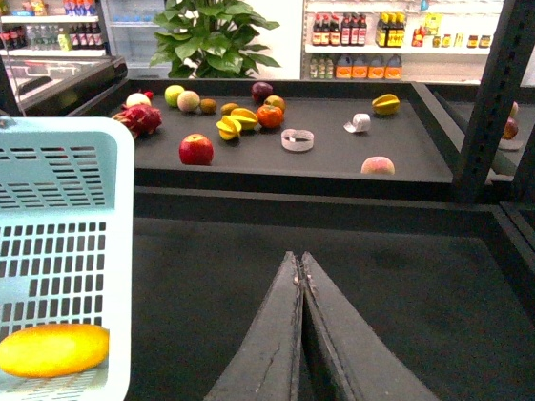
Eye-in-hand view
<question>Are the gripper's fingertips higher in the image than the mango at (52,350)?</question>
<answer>yes</answer>
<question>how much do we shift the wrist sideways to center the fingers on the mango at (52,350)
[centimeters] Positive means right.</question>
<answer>-23</answer>
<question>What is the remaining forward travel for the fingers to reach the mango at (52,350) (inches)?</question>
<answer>7</answer>
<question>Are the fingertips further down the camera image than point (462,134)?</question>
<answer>yes</answer>
